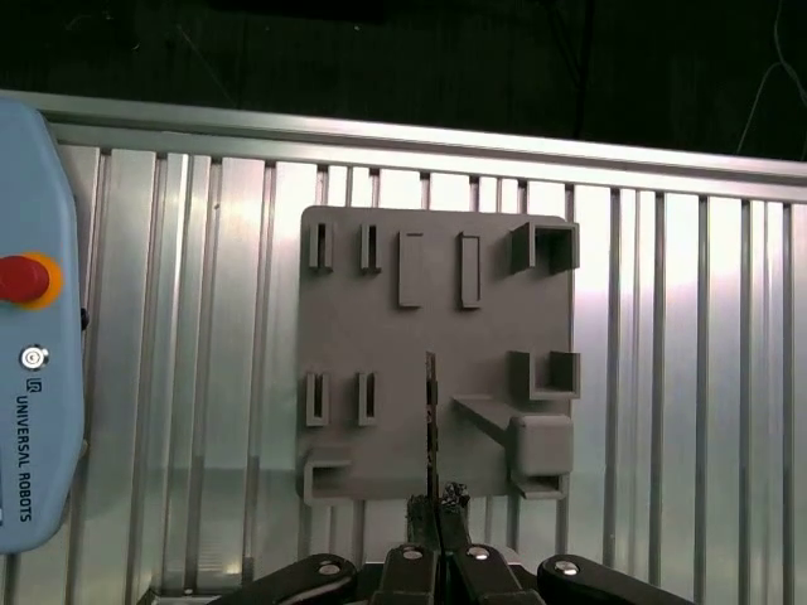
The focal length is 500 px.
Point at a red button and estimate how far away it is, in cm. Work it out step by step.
Position in the image: (22, 279)
Endpoints: (25, 257), (25, 301)
Size in the image = 301 - 257 = 44 px
Real size ≈ 2.7 cm
Distance from the camera = focal length × real size / size in the image = 500 × 2.7 / 44 = 30.7 cm
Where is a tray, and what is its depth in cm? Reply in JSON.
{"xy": [380, 328], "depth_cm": 37.4}
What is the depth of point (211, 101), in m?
1.174
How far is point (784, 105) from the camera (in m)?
1.355
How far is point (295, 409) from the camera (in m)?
0.369
